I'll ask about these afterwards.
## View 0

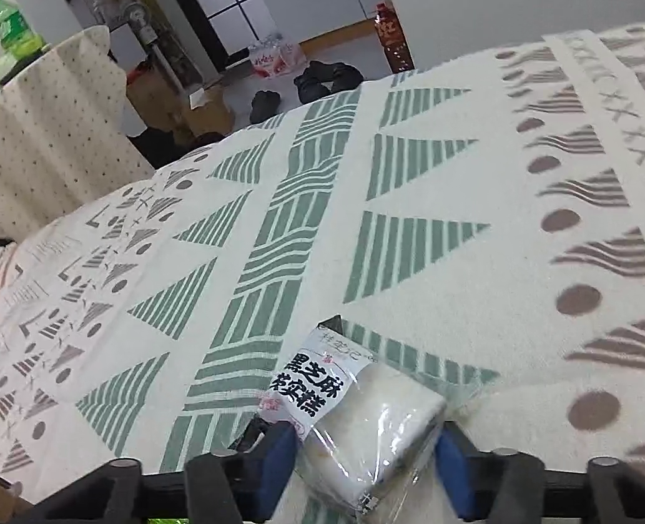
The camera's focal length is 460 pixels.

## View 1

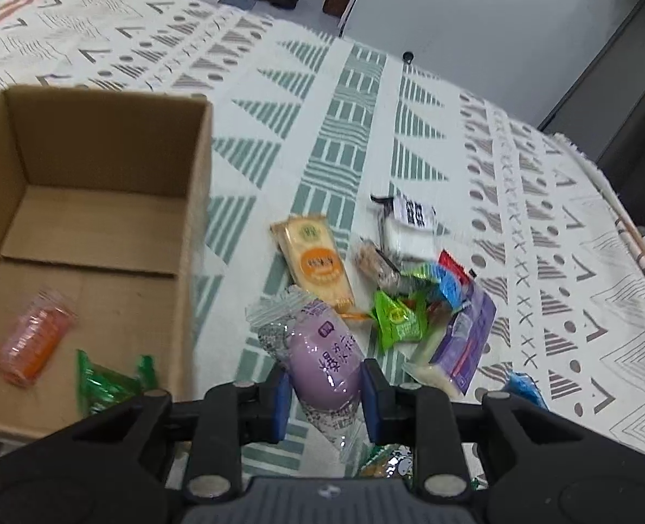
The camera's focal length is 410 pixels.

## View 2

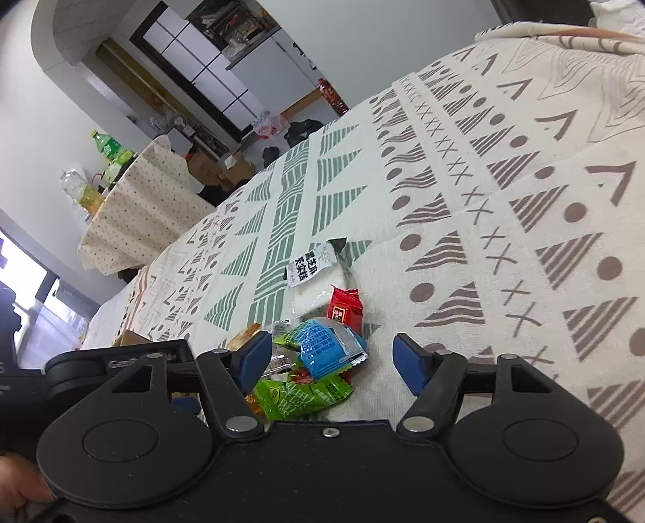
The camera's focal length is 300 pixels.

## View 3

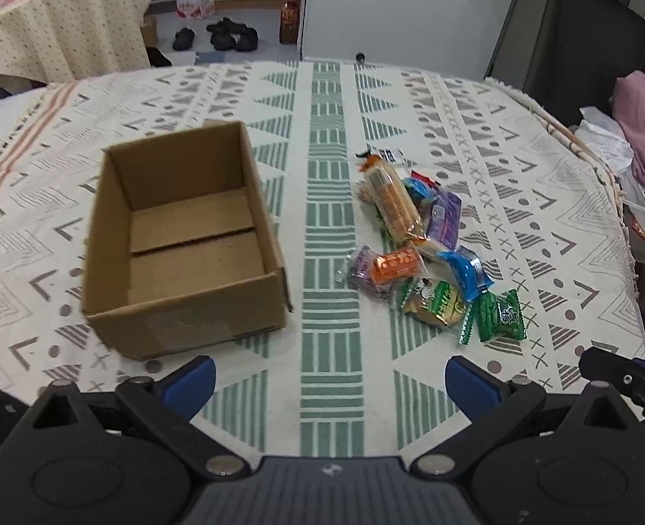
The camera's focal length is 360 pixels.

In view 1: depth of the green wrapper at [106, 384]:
18 cm
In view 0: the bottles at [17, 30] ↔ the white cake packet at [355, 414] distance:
110 cm
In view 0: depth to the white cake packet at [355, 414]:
13 cm
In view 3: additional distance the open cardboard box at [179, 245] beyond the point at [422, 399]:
6 cm
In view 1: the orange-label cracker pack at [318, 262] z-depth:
28 cm
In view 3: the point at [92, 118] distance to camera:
52 cm
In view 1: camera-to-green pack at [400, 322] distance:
27 cm
